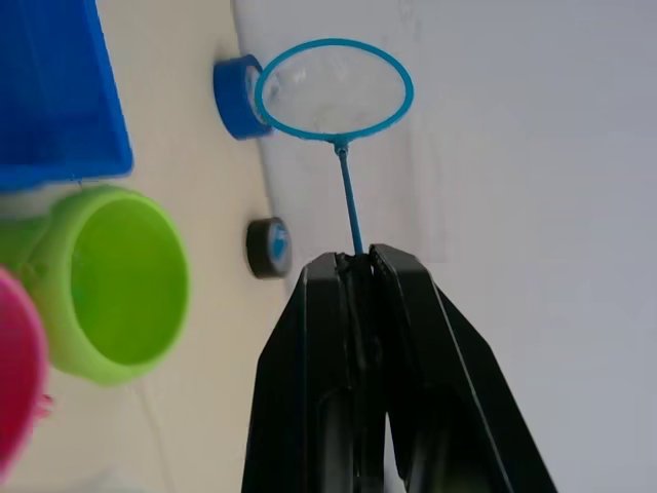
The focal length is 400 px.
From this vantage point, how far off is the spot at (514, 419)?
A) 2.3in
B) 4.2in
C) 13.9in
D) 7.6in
A
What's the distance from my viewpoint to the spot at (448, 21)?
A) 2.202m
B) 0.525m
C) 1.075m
B
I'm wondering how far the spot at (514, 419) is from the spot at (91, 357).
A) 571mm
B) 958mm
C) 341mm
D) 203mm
D
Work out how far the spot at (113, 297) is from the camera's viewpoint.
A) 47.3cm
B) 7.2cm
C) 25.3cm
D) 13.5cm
C
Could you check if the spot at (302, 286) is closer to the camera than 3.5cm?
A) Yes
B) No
B
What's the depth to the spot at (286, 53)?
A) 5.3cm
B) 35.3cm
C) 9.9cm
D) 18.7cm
D
